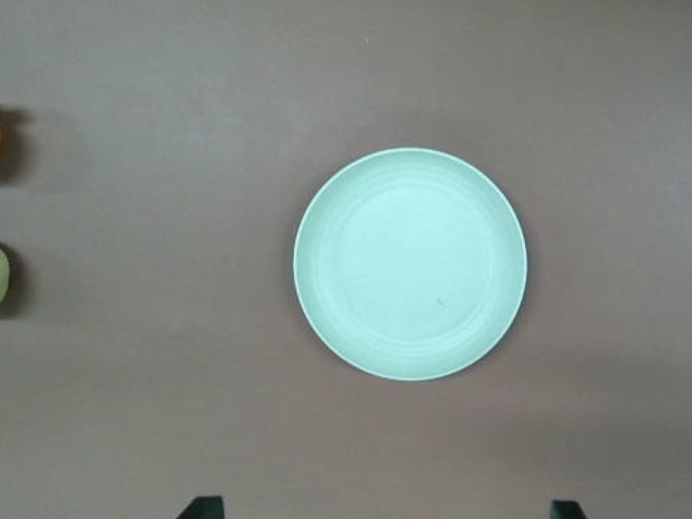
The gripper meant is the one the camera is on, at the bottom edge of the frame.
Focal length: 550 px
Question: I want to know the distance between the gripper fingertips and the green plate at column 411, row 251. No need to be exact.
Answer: 41 centimeters, roughly.

